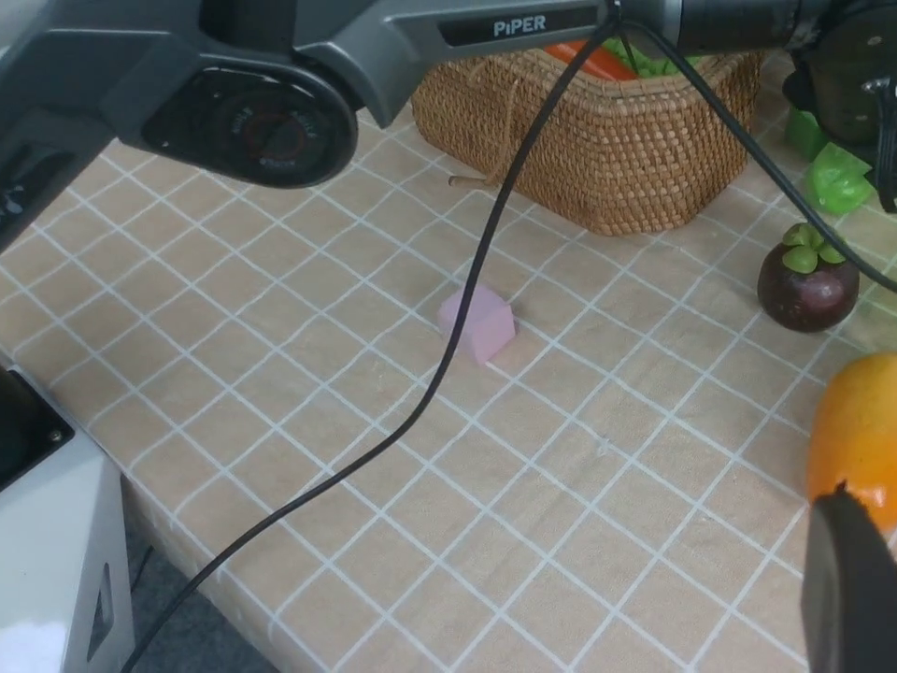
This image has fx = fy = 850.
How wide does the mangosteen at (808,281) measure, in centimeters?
6.2 cm.
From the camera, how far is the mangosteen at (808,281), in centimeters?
52.8 cm.
